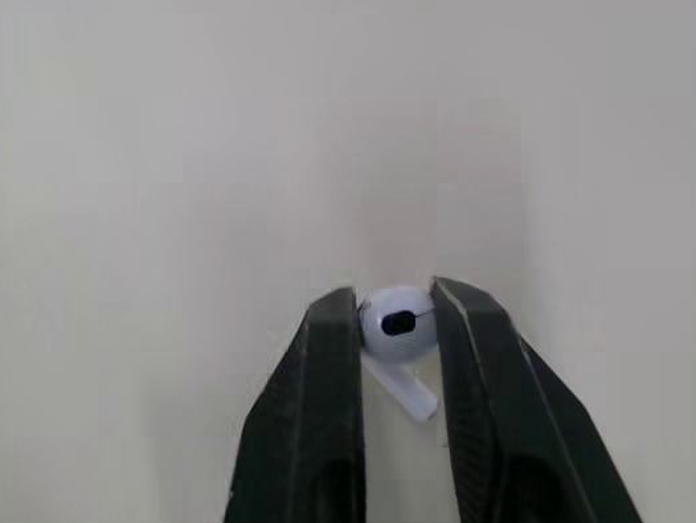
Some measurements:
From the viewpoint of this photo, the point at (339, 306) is 8.4 cm away.
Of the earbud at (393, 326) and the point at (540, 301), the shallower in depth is the earbud at (393, 326).
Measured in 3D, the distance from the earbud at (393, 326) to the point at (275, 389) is 3.0 cm.
